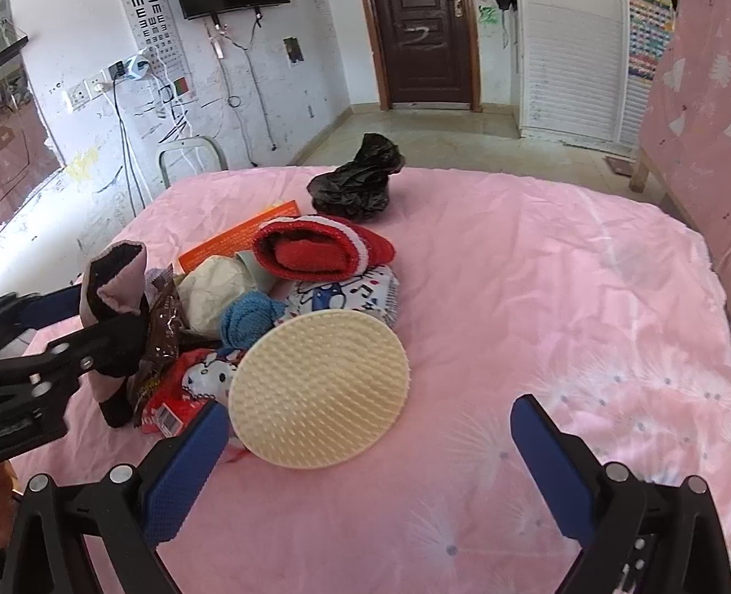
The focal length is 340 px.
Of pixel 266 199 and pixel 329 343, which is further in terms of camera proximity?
pixel 266 199

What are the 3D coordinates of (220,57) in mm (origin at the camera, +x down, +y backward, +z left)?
(-1181, -1239, 706)

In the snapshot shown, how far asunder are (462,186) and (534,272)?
0.109m

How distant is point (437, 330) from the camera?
16.8cm

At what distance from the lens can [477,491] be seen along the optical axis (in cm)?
10.9

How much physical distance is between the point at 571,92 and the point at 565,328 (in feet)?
8.155

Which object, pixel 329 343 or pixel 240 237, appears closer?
pixel 329 343

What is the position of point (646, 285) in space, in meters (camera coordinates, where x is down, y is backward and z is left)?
(-0.009, -0.159, -0.177)

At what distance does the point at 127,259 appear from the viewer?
13.6cm

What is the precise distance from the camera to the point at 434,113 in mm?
2579

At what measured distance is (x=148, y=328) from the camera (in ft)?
0.488

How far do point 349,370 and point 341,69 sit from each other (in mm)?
3184

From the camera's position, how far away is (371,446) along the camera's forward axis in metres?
0.132

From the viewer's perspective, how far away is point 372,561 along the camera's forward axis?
9.8 cm

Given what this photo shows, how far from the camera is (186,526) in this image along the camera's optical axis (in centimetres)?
11.2

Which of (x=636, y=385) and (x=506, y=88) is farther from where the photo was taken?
(x=506, y=88)

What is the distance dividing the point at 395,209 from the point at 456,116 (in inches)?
108.65

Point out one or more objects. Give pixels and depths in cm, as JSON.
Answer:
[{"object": "cream bristled disc", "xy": [317, 390], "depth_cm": 12.8}, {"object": "pink-and-black sock", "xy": [113, 290], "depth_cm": 12.6}, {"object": "patterned cloth", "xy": [348, 293], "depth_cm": 15.5}]
